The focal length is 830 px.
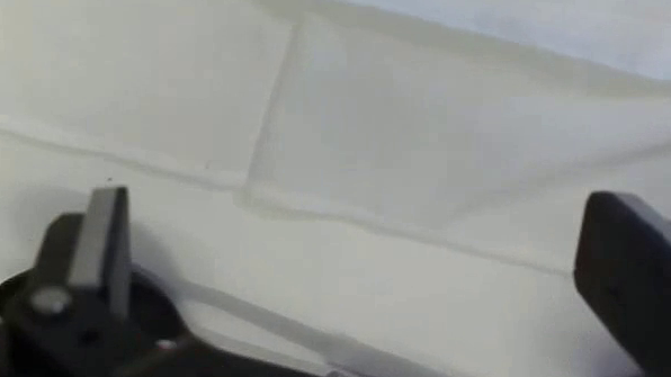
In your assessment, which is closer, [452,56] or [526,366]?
[452,56]

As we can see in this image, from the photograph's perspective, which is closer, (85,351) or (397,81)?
(85,351)

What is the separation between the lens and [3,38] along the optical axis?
42.4 centimetres

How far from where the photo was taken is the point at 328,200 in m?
0.470

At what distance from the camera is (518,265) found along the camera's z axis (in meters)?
0.487

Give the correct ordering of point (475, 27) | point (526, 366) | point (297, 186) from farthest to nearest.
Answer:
point (526, 366)
point (297, 186)
point (475, 27)

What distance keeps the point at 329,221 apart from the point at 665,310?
33.7 centimetres

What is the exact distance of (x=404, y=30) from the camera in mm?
412

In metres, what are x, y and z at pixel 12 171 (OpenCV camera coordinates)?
(-0.192, -0.009, 0.472)

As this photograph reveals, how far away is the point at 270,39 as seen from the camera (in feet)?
1.370

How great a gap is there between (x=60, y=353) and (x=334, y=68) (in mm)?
334

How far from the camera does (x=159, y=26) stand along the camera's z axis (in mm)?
416

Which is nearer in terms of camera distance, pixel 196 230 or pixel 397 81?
pixel 397 81

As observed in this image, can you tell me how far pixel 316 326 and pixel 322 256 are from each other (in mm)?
55

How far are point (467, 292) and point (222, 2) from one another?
0.221m

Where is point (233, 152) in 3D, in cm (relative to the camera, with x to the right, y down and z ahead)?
(-5.6, -2.0, 45.5)

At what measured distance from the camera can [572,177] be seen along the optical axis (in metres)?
0.454

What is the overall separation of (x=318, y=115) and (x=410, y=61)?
5.6 cm

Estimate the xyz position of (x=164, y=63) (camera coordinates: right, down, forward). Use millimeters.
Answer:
(-90, -66, 427)

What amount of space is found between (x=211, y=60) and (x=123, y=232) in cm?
29.1

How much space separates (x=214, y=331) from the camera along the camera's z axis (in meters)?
0.532

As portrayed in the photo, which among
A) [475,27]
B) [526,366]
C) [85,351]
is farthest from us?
[526,366]

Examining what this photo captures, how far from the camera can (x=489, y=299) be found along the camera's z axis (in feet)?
1.650
